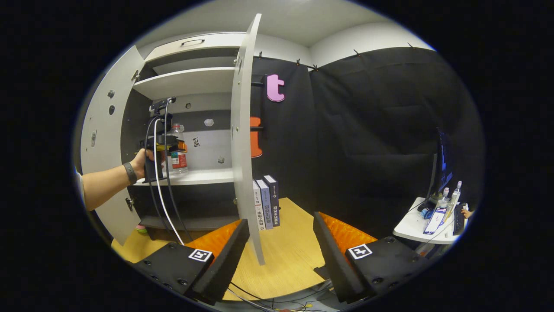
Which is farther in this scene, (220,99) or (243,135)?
(220,99)

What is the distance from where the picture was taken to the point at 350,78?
747 mm

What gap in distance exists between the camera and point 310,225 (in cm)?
67.4

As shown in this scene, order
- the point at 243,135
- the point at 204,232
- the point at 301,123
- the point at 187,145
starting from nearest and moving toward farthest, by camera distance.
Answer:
1. the point at 243,135
2. the point at 204,232
3. the point at 187,145
4. the point at 301,123

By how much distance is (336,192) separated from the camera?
979mm

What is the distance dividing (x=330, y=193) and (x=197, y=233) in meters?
0.965

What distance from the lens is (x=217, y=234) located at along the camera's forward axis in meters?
0.100

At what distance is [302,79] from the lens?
39.29 inches

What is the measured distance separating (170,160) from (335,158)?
42.16 inches

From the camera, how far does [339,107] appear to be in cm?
89.2

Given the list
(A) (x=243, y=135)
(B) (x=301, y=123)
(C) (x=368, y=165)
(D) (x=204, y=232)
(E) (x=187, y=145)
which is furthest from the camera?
(B) (x=301, y=123)

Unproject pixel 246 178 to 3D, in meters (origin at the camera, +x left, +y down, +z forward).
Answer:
(0.047, 0.033, 0.206)

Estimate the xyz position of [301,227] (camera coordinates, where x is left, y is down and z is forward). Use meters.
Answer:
(-0.132, 0.414, 0.657)

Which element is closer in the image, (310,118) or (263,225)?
(263,225)

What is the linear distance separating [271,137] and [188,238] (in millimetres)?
861

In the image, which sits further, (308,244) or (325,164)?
(325,164)

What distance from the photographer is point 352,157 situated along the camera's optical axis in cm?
85.9

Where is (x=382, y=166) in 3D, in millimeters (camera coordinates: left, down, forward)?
(-667, 48, 696)

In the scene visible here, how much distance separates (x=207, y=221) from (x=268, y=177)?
38.6cm

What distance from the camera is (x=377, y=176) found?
72.4cm

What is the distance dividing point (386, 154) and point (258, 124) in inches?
34.56

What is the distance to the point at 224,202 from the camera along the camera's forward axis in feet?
2.371

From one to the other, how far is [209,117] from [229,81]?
0.765 feet
